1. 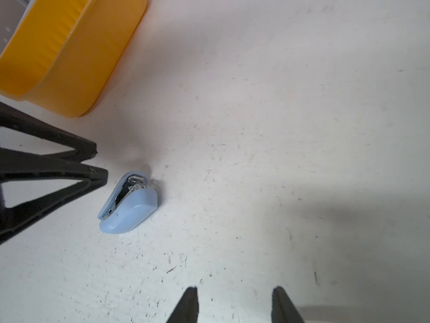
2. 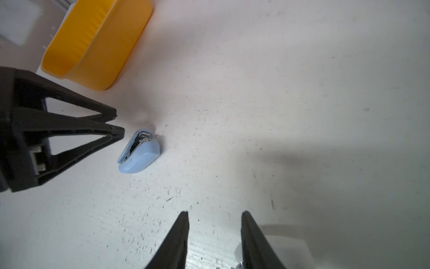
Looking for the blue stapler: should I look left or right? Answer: left
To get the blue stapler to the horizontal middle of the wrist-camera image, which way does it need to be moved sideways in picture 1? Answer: right
